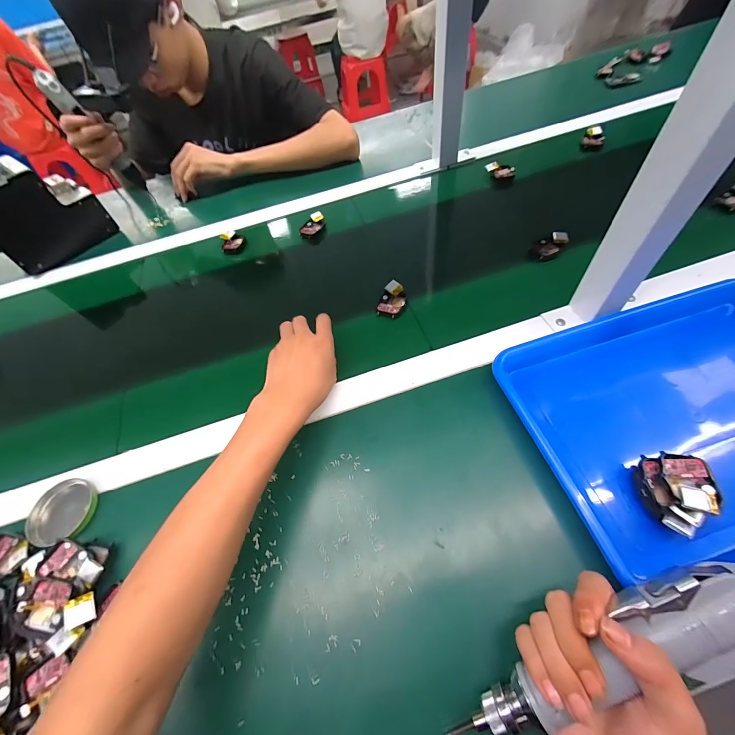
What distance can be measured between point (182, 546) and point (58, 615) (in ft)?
0.539

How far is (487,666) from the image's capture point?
0.250 metres

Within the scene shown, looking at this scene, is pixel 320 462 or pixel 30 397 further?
pixel 30 397

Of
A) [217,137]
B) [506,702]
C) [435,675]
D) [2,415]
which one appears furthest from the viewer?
[2,415]

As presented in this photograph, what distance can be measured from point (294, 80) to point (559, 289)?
2.279ft

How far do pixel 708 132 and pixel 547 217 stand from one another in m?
0.353

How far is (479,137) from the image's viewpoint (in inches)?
41.15

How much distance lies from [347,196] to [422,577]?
641 mm

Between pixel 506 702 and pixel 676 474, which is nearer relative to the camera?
pixel 506 702

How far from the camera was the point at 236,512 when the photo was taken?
258 millimetres

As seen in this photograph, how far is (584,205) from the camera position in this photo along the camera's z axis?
53.9 centimetres

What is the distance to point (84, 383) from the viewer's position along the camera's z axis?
1.543 metres

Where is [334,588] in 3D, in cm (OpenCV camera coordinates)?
(-2.9, 19.5, 29.2)

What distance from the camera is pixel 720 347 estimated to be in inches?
18.44

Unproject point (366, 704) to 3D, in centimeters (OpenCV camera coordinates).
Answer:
(-0.1, 25.4, 24.8)

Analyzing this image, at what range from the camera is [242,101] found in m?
0.753

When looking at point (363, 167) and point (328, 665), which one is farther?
point (363, 167)

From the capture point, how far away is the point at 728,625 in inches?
7.44

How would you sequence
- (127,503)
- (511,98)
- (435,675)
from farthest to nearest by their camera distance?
(511,98)
(127,503)
(435,675)

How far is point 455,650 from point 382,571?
7.8 centimetres

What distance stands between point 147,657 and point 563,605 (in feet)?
0.866

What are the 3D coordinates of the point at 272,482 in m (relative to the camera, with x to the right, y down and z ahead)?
(-0.101, 0.122, 0.349)

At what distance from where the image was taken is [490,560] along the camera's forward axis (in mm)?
288
